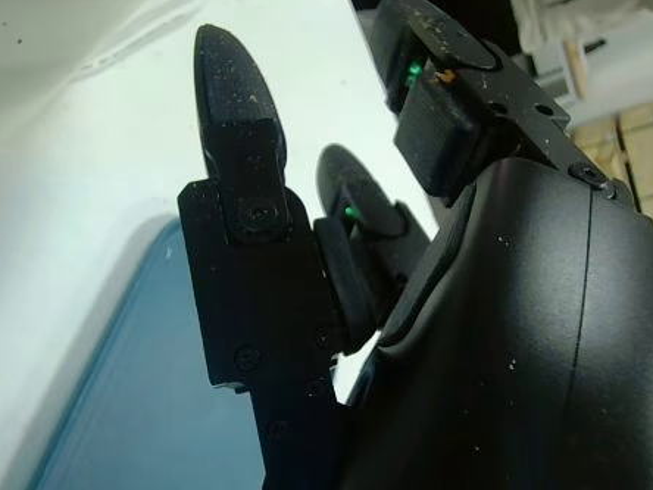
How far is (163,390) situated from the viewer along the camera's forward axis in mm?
236

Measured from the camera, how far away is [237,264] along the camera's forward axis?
0.078 metres

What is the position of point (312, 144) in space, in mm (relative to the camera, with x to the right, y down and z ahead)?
(-12, -89, 399)

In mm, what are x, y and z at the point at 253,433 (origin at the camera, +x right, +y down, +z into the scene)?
(-45, 117, 273)

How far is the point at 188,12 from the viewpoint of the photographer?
0.320 m

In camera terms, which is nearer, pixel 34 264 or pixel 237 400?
pixel 34 264

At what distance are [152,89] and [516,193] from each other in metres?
0.268

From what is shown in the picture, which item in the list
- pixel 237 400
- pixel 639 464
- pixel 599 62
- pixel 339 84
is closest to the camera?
pixel 639 464

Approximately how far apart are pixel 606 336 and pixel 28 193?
23.8 cm

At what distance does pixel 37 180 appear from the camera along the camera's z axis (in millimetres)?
219

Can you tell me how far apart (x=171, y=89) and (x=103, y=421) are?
0.201m

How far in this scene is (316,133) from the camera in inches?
16.00

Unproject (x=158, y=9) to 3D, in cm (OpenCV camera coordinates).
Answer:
(-10.9, -15.3, 30.0)

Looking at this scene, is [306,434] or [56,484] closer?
[306,434]

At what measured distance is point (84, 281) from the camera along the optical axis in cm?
22.4

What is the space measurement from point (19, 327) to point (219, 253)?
0.552 ft

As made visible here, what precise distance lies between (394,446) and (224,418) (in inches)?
8.90

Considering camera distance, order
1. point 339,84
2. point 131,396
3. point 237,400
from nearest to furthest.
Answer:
point 131,396 < point 237,400 < point 339,84

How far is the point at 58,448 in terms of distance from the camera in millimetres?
194

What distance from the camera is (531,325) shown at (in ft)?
0.196

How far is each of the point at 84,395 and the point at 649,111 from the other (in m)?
3.815

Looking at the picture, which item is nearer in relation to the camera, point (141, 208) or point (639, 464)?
point (639, 464)

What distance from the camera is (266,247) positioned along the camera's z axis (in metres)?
0.079
